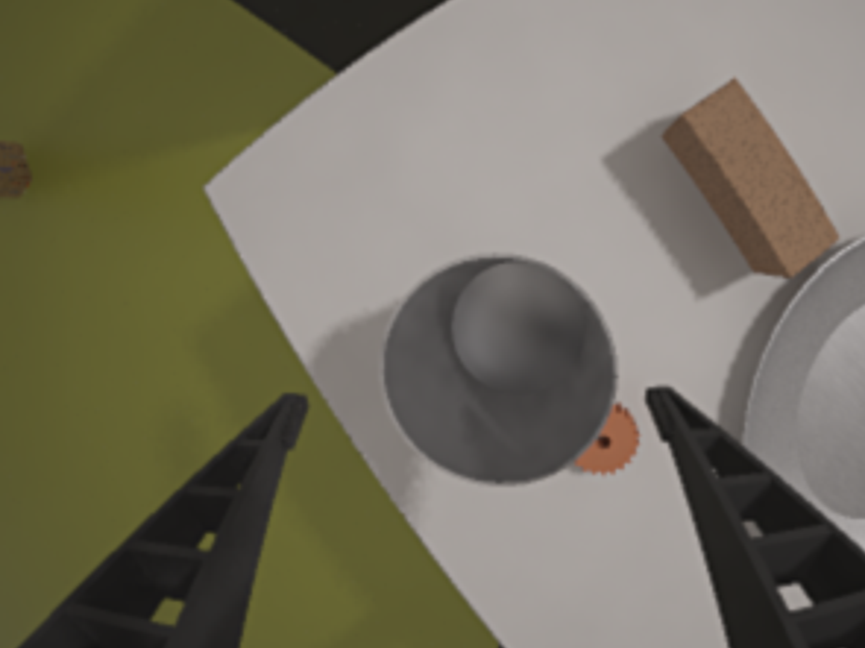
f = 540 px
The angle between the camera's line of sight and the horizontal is 75 deg.
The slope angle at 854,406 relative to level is 0 deg.
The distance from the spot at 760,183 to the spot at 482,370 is 6.2 in.
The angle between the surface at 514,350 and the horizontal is 0 deg.
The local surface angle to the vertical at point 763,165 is 90 deg.
